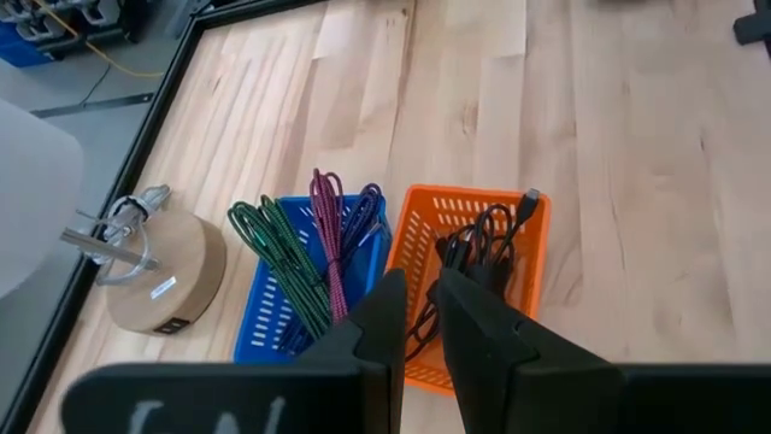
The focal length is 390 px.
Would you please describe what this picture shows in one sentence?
A black two-fingered gripper is over a wooden table with a blue basket of colourful braided cords, an orange basket of black cables, and a round wooden base with a white cord beside it.
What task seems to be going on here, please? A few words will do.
Sorting cables into baskets
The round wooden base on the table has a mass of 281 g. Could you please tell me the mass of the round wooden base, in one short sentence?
The round wooden base has a mass of 281 g.
What's the remaining forward stroke to the blue basket at pixel 283,316? Reply in plain English.
The along-axis distance from the fingertips to the blue basket at pixel 283,316 works out to 8.3 inches.
what's the in-plane offset to the blue basket at pixel 283,316 from the tool tip's line
Reply in plain English.
Lining up the fingers on the blue basket at pixel 283,316 means moving them 4.3 inches to the left and 5.9 inches down.
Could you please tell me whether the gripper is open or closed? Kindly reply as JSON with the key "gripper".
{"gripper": "open"}
